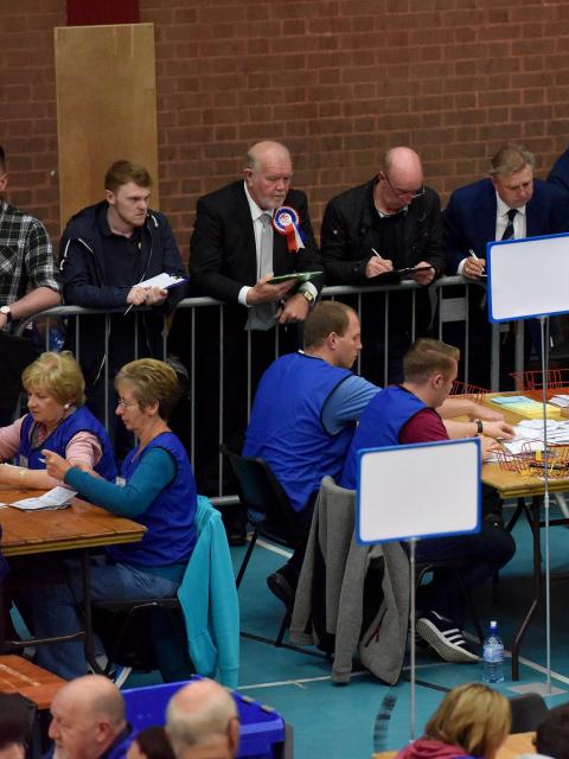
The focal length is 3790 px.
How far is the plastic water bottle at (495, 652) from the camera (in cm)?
1668.7
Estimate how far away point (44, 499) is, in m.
15.672
